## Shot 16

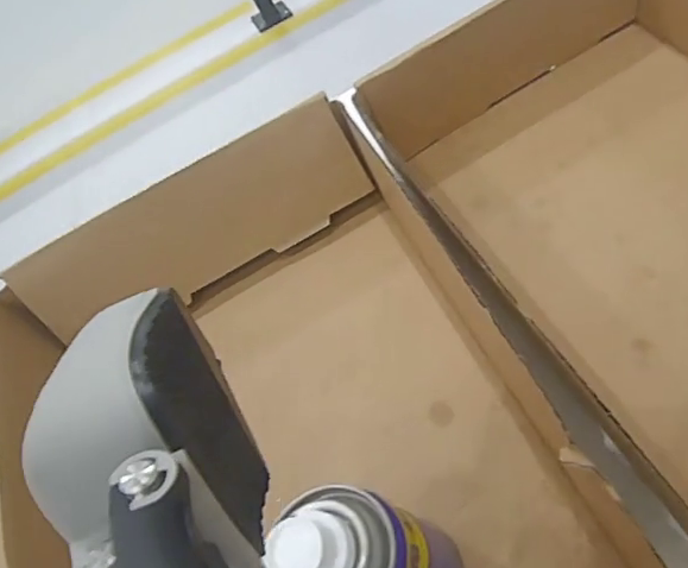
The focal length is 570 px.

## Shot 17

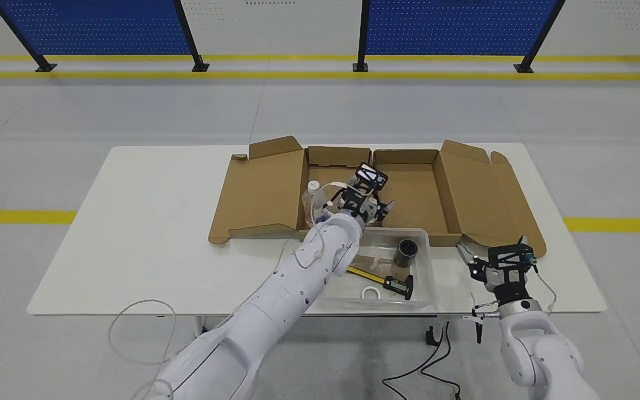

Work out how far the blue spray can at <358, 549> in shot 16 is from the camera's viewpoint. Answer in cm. 16.8 centimetres
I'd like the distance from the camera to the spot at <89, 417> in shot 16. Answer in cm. 10.4 centimetres
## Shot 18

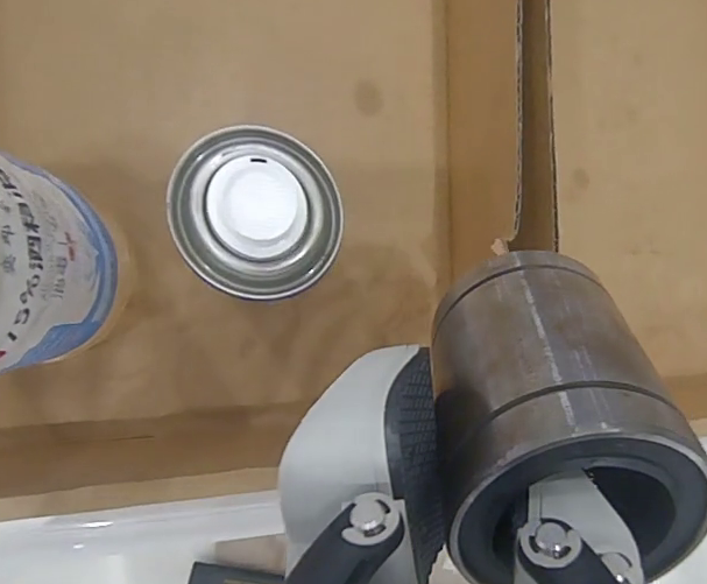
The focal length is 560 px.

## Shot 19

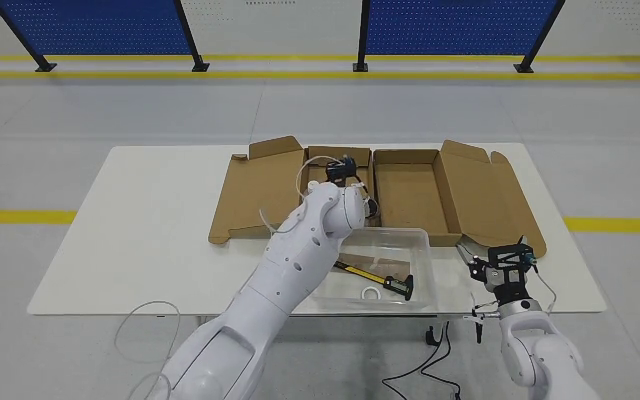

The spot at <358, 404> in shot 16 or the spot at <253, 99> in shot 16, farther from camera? the spot at <253, 99> in shot 16
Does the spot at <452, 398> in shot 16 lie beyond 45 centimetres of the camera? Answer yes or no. no
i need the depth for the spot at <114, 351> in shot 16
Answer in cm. 11.0 centimetres
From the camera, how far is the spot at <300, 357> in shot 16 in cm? 33.1 centimetres
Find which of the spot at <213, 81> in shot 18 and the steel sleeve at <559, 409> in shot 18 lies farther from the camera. the spot at <213, 81> in shot 18
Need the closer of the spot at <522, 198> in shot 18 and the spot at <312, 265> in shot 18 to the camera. the spot at <312, 265> in shot 18
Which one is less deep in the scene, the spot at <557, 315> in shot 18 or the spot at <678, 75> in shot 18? the spot at <557, 315> in shot 18
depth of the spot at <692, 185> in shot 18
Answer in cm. 27.8 centimetres
